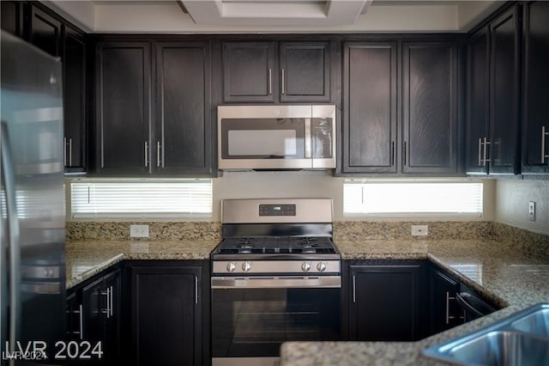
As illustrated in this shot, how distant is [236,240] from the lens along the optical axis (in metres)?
3.07

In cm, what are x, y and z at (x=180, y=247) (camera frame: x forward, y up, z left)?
(284, -44, 63)

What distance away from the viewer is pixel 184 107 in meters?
2.88

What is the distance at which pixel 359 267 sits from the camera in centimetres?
266

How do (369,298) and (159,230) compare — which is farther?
(159,230)

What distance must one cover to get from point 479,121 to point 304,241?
139 cm

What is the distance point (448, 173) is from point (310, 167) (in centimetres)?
95

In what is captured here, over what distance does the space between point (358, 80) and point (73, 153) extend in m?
1.93

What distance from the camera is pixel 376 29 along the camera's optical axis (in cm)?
284

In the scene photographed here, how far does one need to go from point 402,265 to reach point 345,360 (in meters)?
1.72

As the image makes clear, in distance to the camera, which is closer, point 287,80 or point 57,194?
point 57,194

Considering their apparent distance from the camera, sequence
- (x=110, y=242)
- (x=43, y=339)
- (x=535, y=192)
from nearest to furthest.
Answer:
(x=43, y=339) < (x=535, y=192) < (x=110, y=242)

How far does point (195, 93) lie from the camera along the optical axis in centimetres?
288

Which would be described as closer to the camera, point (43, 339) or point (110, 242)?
point (43, 339)

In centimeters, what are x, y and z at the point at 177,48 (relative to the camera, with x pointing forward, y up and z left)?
(288, 92, 66)

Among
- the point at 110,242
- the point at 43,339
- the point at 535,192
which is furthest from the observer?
the point at 110,242

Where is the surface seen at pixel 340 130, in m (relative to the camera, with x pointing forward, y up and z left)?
(2.88, 0.36, -0.45)

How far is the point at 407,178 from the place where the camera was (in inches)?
119

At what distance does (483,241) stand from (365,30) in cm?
173

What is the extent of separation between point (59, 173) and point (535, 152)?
83.5 inches

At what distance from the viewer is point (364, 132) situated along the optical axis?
289 cm

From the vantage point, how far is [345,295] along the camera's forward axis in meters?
2.66

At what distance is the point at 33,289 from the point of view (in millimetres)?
1465
